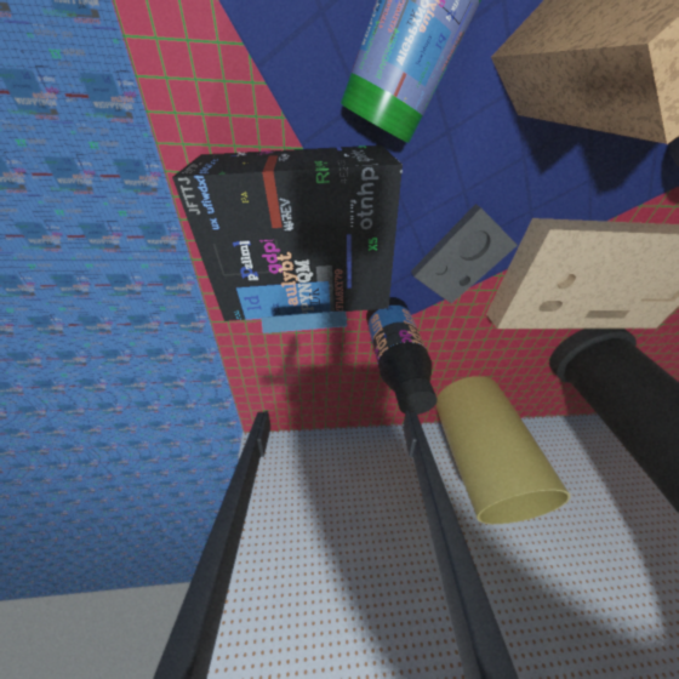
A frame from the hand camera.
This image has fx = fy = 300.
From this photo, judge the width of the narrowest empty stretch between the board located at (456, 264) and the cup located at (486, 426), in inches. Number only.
5.6
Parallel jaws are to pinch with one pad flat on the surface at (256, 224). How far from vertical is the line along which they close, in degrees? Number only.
0
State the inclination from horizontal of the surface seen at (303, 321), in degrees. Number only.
38
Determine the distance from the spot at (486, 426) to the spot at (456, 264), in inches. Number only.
7.6
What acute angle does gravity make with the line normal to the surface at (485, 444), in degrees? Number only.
89
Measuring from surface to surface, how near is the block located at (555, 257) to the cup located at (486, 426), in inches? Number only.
4.0
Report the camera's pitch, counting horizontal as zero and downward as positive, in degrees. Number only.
48
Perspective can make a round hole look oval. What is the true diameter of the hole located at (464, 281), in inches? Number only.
0.4
